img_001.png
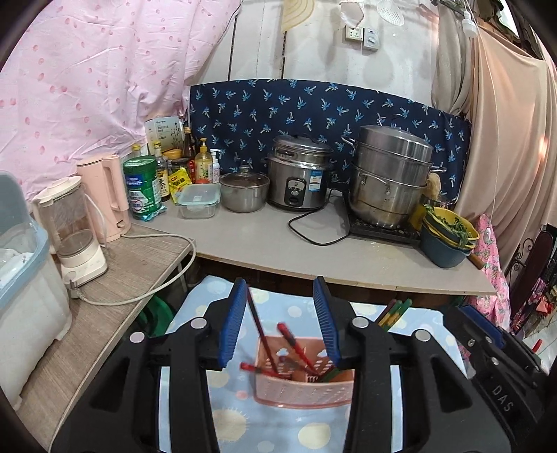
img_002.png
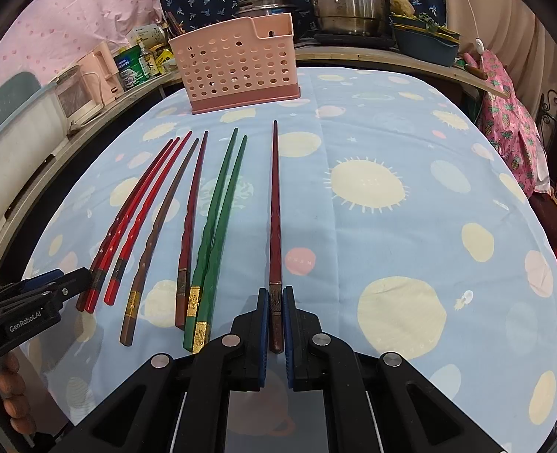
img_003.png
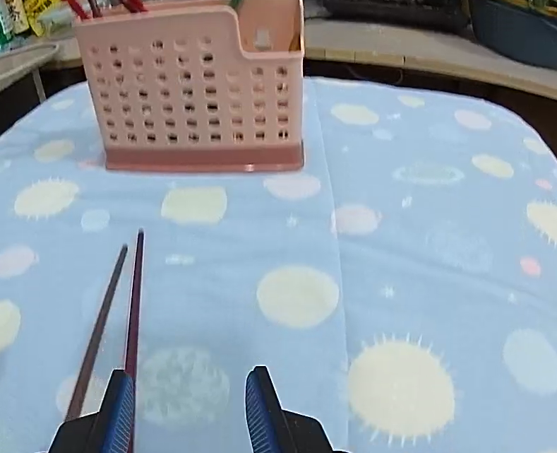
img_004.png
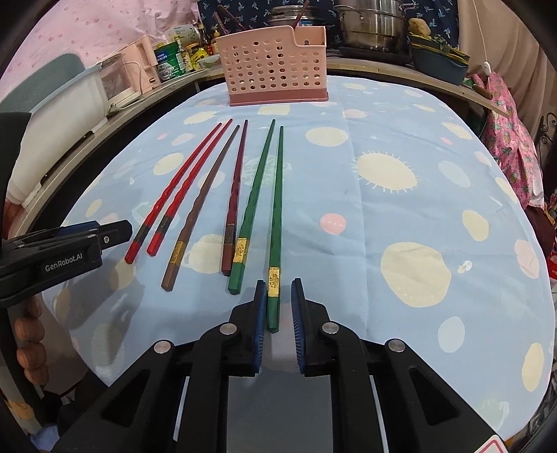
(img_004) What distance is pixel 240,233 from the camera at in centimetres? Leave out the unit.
15.4

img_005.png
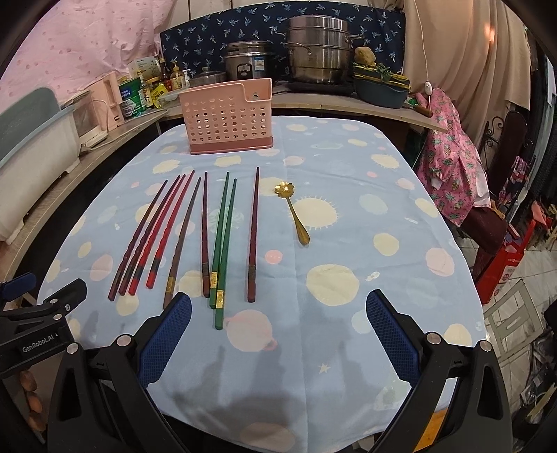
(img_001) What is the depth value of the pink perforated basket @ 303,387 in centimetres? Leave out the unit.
19.5

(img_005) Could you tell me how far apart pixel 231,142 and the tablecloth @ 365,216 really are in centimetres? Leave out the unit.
30.5

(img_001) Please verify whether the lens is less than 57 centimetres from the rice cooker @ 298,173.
No.

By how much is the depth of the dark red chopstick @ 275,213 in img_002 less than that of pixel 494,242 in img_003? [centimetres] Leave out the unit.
15.1

